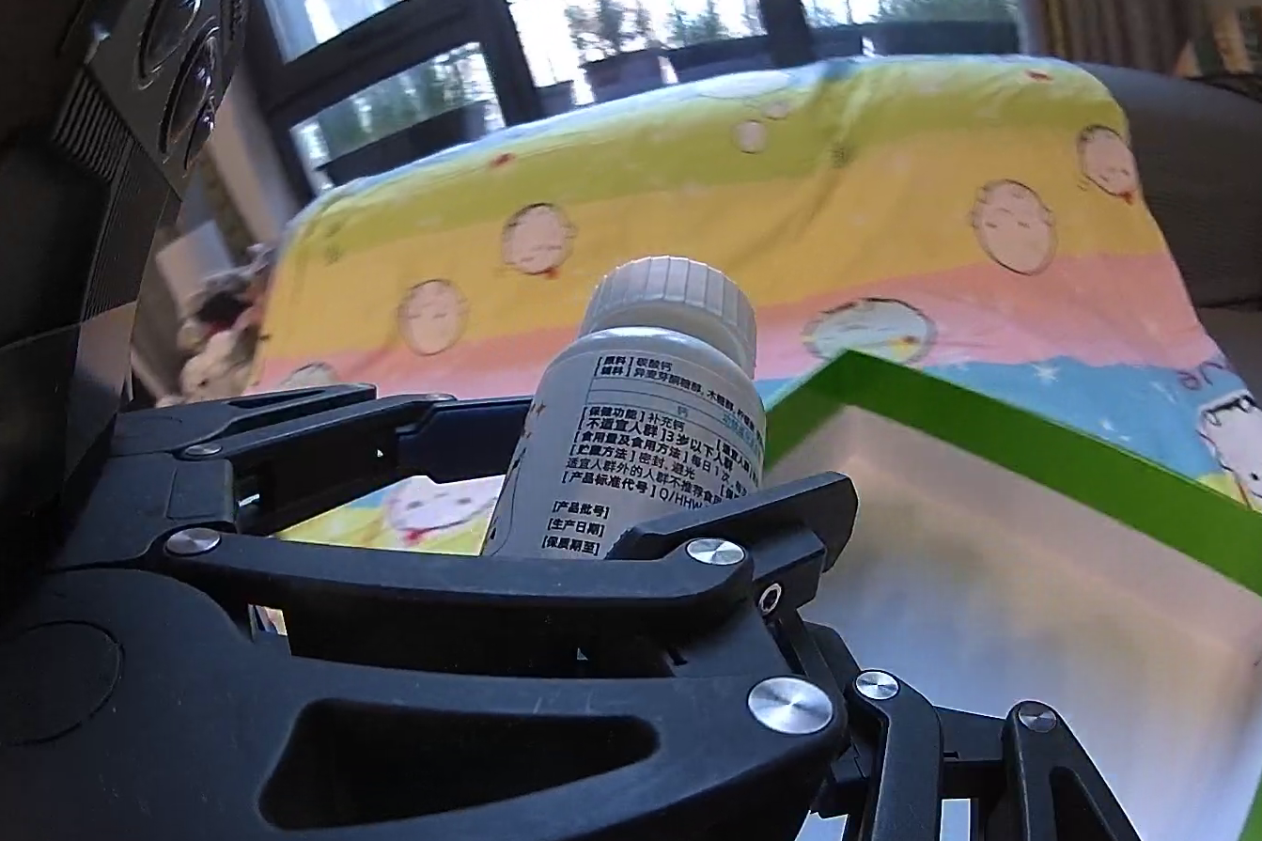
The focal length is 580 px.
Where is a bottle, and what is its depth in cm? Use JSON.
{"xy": [646, 422], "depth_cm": 10.0}
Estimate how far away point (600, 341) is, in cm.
11.3
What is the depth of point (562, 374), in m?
0.11
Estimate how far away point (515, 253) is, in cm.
55.9
